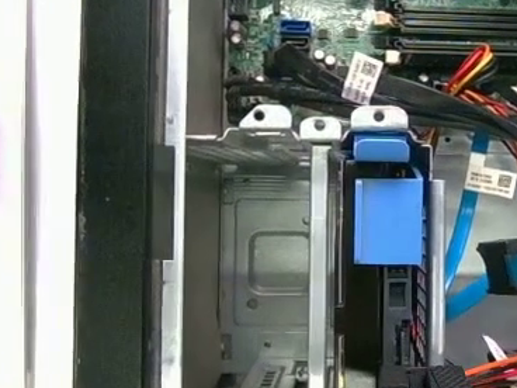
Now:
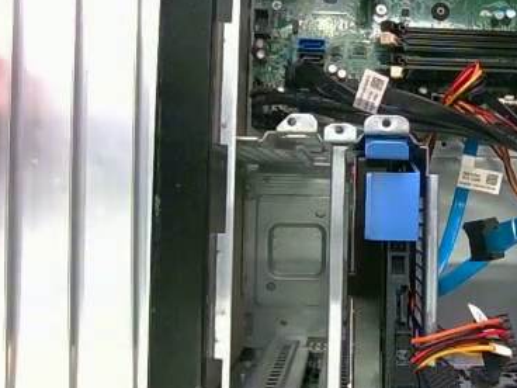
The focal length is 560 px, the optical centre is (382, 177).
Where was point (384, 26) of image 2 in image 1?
[378, 4]
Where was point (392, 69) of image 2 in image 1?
[388, 54]
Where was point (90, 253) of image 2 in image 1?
[47, 268]
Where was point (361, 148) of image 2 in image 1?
[349, 147]
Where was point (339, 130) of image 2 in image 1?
[320, 125]
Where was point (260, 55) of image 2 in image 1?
[236, 39]
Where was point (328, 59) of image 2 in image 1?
[314, 44]
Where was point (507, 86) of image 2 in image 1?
out of view
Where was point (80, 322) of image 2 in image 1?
[37, 346]
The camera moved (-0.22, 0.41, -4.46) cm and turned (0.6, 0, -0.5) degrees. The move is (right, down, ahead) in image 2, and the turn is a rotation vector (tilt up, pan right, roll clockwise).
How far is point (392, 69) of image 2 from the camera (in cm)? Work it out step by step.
In image 1: (388, 54)
Lens distortion: small
Without the rotation = (388, 54) rotated by (-0.6, 0, 0.5) degrees = (389, 60)
Shift in y = 60 - 69 = -9 px, too small to triangulate
Depth by eye: about 33.6 cm
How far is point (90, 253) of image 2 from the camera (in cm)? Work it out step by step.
In image 1: (47, 268)
Lens distortion: small
Without the rotation = (47, 268) rotated by (-0.6, 0, 0.5) degrees = (46, 271)
Shift in x = 46 - 90 = -44 px
Pixels from centre = 46 - 382 = -336 px
Depth = (focal length * move right - pixels from centre * move ahead) / shift = (560 * (-0.22) - (-336) * (-4.46)) / (-44) = (-123.2 - 1498.56) / (-44) = -1621.76 / (-44) = 36.9 cm
